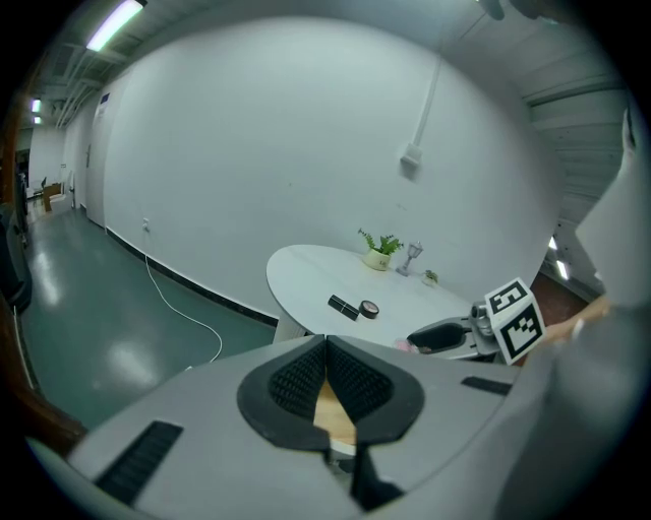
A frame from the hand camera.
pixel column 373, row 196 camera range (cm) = 73.9
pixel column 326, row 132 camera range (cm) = 64.0
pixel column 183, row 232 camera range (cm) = 87.1
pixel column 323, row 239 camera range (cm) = 83.2
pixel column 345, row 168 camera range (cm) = 70.0
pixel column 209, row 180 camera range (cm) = 74.4
